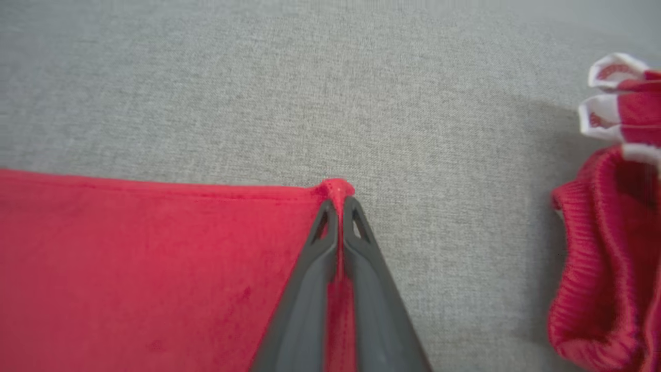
Tell me which of the spot at pixel (562, 173) and the spot at pixel (281, 188) sits nearer to the lens.
the spot at pixel (281, 188)
How far does the camera sit from the spot at pixel (77, 121)?
about 0.111 metres
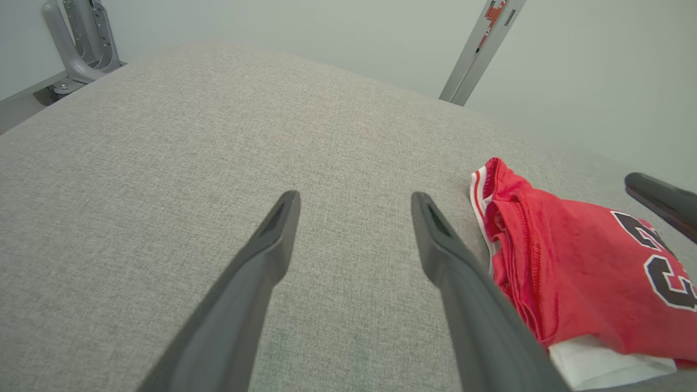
Tell me which of the spot at pixel (297, 346) and the spot at pixel (533, 201) sits nearer to the lens.
the spot at pixel (297, 346)
How far does the camera sit from the spot at pixel (226, 75)?
about 0.329 metres
